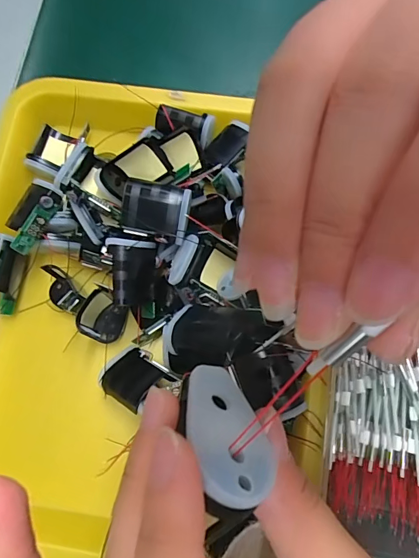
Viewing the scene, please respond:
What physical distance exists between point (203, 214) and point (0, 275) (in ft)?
0.474

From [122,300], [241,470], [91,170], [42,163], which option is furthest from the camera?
[42,163]

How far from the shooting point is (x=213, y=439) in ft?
0.309

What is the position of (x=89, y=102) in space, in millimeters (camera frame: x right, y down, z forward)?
(-94, -138, 321)

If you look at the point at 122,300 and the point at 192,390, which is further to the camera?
the point at 122,300

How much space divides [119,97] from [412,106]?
291 millimetres

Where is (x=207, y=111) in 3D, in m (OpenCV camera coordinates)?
(-0.001, -0.126, 0.310)

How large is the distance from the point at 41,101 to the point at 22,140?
0.034 meters

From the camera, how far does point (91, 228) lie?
273mm

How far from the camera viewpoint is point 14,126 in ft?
1.025

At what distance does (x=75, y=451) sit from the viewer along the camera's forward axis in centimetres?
29.7

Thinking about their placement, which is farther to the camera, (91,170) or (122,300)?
(91,170)

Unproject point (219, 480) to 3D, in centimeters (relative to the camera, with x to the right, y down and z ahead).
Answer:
(0.2, 4.4, 8.7)

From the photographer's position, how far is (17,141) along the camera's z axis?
0.314 m

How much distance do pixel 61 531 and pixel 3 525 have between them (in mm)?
191

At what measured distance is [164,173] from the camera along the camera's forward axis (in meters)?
0.271

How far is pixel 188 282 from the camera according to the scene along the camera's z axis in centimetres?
25.3

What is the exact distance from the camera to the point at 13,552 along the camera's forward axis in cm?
9.2

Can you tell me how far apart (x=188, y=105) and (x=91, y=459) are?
0.273 metres

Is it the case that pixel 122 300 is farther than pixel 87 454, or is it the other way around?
pixel 87 454

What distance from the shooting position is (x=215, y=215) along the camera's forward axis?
28.5 centimetres

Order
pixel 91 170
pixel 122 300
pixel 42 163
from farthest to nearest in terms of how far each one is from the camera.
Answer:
pixel 42 163 > pixel 91 170 > pixel 122 300

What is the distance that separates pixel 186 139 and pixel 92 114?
0.343ft
